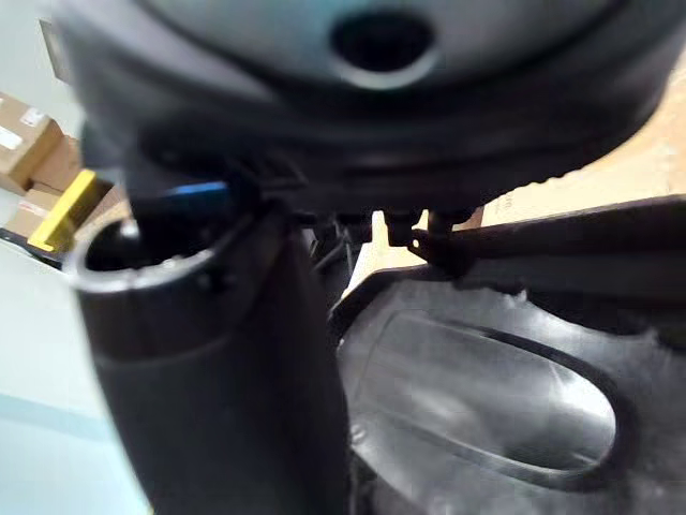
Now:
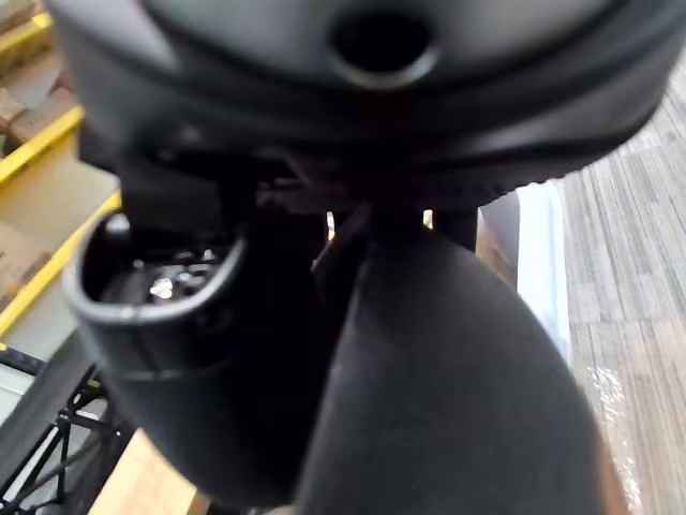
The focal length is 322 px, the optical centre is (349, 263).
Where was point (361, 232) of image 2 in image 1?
moved
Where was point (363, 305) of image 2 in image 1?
moved
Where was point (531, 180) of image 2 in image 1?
on the gripper
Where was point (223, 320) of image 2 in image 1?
on the gripper
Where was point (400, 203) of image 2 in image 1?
on the gripper
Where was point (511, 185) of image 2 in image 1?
on the gripper
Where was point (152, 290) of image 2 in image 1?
moved
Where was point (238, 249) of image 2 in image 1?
moved
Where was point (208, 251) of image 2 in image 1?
moved
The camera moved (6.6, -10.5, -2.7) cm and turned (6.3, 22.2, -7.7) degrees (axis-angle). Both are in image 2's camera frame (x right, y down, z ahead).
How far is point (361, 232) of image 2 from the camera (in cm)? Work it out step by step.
In image 1: it moved, so can't triangulate
Estimated depth ~ 7.5 cm
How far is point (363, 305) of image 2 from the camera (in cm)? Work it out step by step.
In image 1: it moved, so can't triangulate
Estimated depth ~ 6.0 cm
